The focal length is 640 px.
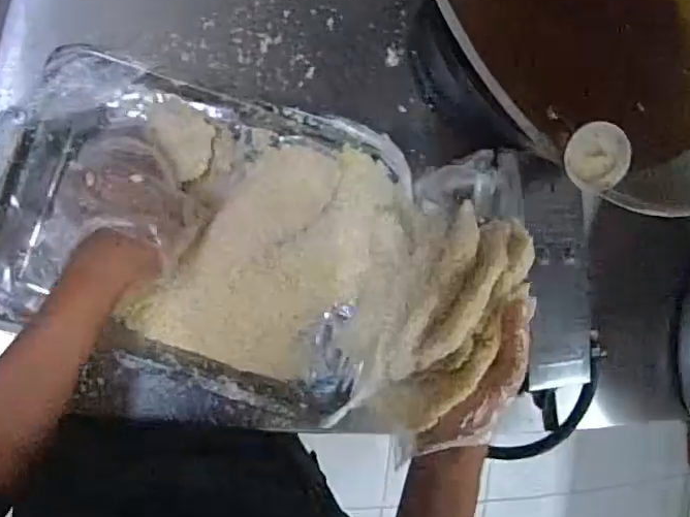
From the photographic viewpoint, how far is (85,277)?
1.470ft

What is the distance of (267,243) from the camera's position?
59.2 centimetres

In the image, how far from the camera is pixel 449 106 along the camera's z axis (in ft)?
2.252

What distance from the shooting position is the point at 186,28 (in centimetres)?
61.1

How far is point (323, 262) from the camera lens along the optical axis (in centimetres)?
60.8

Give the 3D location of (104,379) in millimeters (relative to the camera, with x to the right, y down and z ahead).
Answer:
(-221, 116, 559)

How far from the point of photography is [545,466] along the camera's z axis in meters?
1.574

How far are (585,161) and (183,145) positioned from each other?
0.346 metres

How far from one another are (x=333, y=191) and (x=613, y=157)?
28.1 cm

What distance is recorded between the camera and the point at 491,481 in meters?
1.543

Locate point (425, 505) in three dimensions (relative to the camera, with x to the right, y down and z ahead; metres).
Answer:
(0.070, 0.197, 0.484)

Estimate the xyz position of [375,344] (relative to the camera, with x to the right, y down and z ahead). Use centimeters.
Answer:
(2.3, 6.3, 46.2)

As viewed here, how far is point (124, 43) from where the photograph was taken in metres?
0.595

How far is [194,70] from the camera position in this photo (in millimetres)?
603
